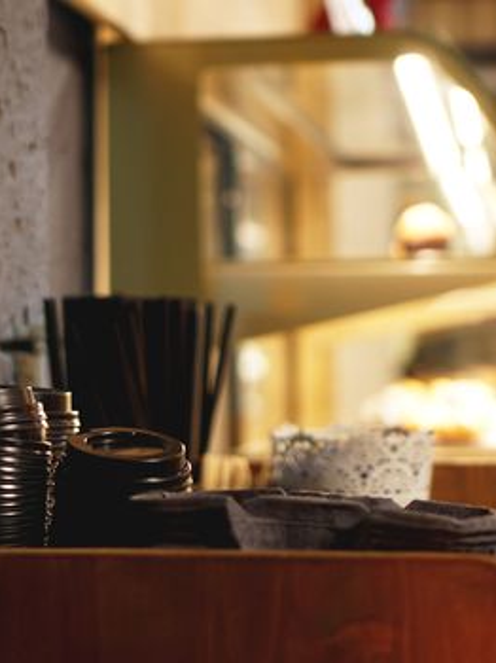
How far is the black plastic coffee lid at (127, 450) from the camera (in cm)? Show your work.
Opposite edges: (68, 443), (187, 450)
True size ≈ 9.0 cm
Size in pixels = √((187 − 68)² + (450 − 443)²) = 119 px
Focal length ≈ 1430 px
Distance from the camera = focal length × true size / size in pixels = 1430 × 9.0 / 119 = 108.2 cm
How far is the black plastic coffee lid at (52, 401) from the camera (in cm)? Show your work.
Opposite edges: (33, 395), (72, 397)
True size ≈ 3.3 cm
Size in pixels = √((72 − 33)² + (397 − 395)²) = 39 px
Distance from the camera = focal length × true size / size in pixels = 1430 × 3.3 / 39 = 121.0 cm
